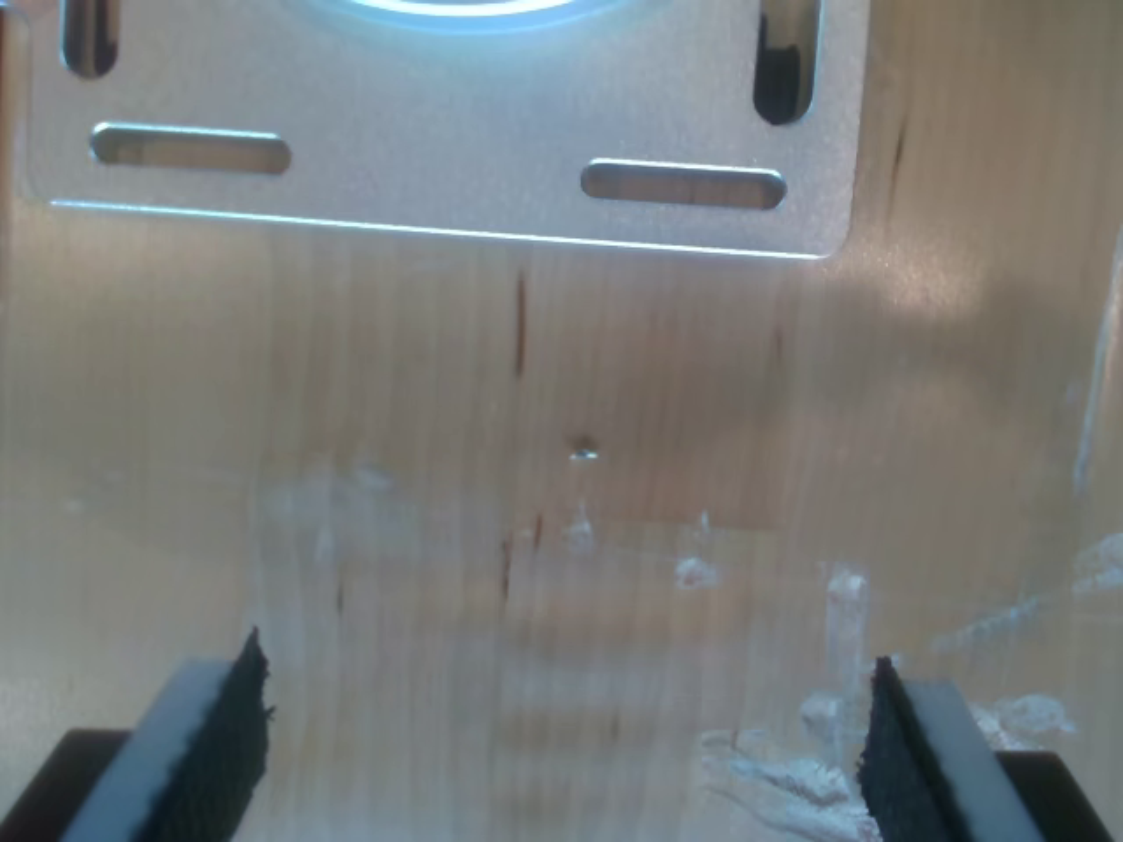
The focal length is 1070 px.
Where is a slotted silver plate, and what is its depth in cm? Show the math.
Pixel: (441, 142)
Edges: (28, 129), (858, 129)
Size in pixels = 858 - 28 = 830 px
True size: about 12.9 cm
Distance from the camera = focal length * true size / size in pixels = 1070 * 12.9 / 830 = 16.6 cm
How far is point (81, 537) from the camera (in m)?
0.182
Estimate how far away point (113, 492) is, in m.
0.180
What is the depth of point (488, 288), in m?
0.174
